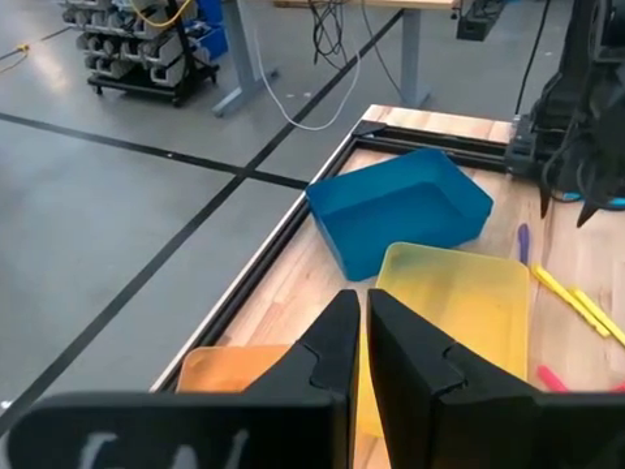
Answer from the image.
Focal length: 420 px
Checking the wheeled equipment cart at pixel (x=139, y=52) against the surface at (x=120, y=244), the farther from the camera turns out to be the wheeled equipment cart at pixel (x=139, y=52).
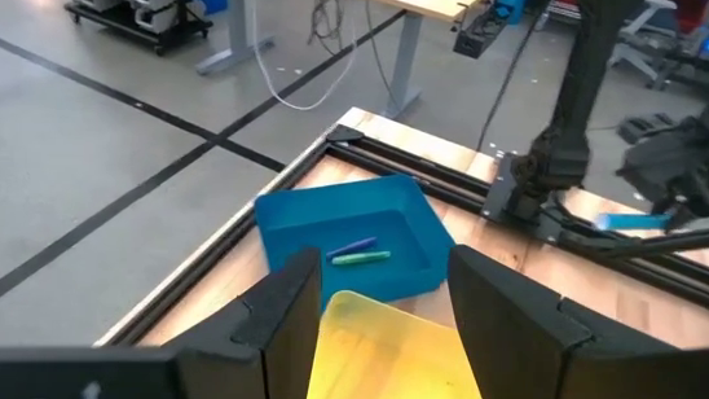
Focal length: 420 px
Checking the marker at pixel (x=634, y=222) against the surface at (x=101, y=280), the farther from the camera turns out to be the surface at (x=101, y=280).
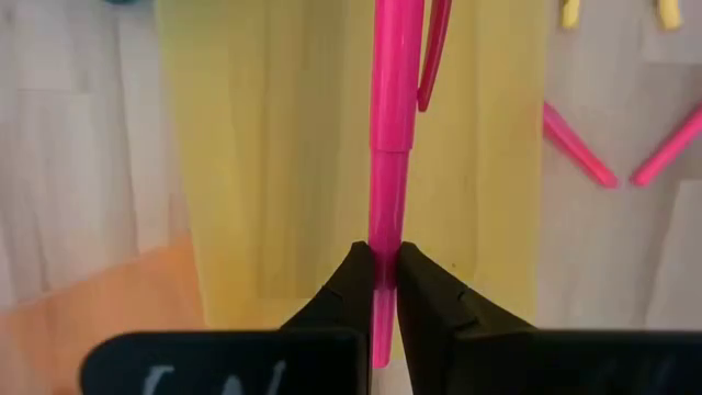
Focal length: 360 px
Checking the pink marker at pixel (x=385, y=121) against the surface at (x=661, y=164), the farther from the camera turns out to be the surface at (x=661, y=164).
